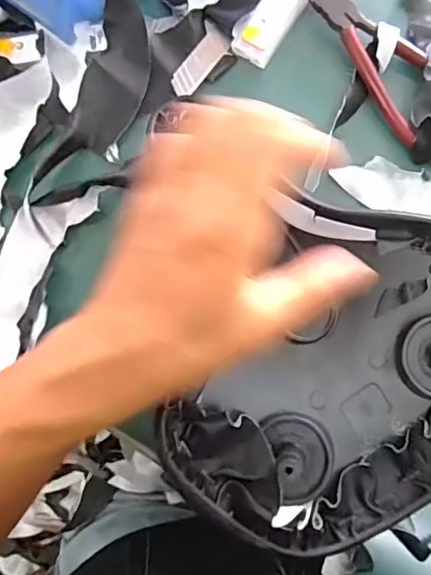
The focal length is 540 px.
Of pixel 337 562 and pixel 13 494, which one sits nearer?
pixel 13 494

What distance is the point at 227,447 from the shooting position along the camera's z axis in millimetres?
265

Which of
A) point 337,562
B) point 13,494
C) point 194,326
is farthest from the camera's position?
point 337,562

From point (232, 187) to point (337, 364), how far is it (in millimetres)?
119

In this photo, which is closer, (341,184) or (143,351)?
(143,351)

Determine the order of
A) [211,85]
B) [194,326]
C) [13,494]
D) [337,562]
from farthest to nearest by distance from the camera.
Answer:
[211,85] → [337,562] → [13,494] → [194,326]

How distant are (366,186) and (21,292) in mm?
222

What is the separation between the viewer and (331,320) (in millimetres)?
273

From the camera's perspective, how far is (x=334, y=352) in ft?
0.90

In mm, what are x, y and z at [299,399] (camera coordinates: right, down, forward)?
(44, 55, 272)

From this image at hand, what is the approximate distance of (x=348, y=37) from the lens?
323 millimetres

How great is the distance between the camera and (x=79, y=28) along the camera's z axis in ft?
1.13

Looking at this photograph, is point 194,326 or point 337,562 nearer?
point 194,326

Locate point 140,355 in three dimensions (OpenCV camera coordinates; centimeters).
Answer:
(-2.6, 2.5, 20.8)

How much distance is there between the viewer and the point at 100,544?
1.424ft

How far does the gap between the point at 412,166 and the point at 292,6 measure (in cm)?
13.1

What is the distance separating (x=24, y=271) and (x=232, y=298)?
187 mm

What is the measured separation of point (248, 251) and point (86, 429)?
9.4 cm

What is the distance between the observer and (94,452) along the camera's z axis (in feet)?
1.64

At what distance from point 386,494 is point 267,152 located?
179 mm

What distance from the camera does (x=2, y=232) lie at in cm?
35.9

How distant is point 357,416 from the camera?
26.8 cm

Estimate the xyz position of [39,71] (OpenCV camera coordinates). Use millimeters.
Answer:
(-109, -138, 345)
